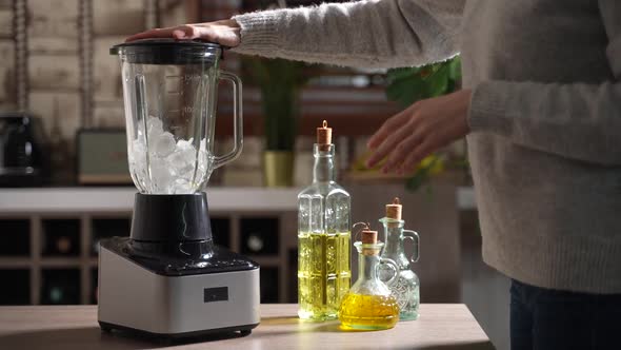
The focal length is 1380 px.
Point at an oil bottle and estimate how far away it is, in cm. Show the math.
Location: (323, 236)
Edges: (321, 318), (325, 122)
Size in the image = √((325 − 321)² + (318 − 122)²) = 196 px
True size ≈ 26.9 cm
Distance from the camera = focal length × true size ÷ size in the image = 1380 × 26.9 ÷ 196 = 189.4 cm
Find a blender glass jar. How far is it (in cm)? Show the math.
Location: (174, 113)
Edges: (169, 39), (179, 193)
Size in the image = √((179 − 169)² + (193 − 39)²) = 154 px
True size ≈ 21.2 cm
Distance from the camera = focal length × true size ÷ size in the image = 1380 × 21.2 ÷ 154 = 190.0 cm
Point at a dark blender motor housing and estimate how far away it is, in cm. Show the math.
Location: (177, 248)
Edges: (135, 199), (251, 328)
Size in the image = √((251 − 135)² + (328 − 199)²) = 173 px
True size ≈ 22.6 cm
Distance from the camera = focal length × true size ÷ size in the image = 1380 × 22.6 ÷ 173 = 180.3 cm
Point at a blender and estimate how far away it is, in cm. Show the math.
Location: (174, 201)
Edges: (169, 39), (178, 336)
Size in the image = √((178 − 169)² + (336 − 39)²) = 297 px
True size ≈ 39.2 cm
Distance from the camera = focal length × true size ÷ size in the image = 1380 × 39.2 ÷ 297 = 182.1 cm
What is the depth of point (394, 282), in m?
1.885
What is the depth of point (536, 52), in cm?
161.5
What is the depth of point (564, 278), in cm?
160.0
